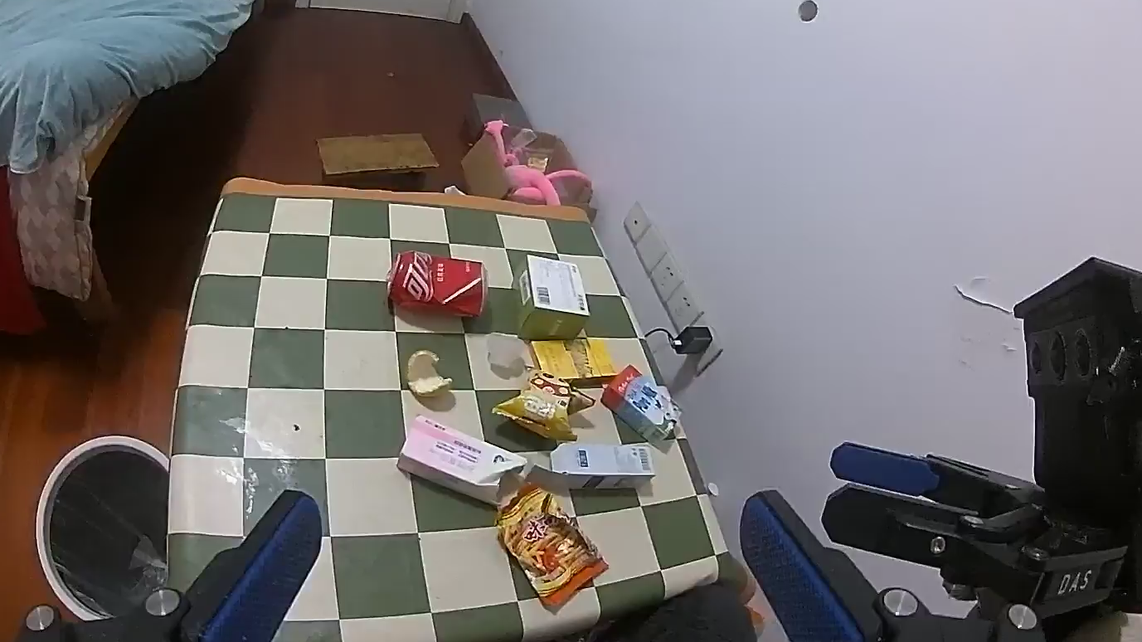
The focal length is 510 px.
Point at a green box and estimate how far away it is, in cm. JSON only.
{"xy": [554, 308], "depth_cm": 54.6}
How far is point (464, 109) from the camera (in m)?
1.807
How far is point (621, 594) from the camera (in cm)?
43.5
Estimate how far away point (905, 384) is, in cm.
63.0
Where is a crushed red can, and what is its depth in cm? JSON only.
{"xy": [425, 282], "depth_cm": 52.5}
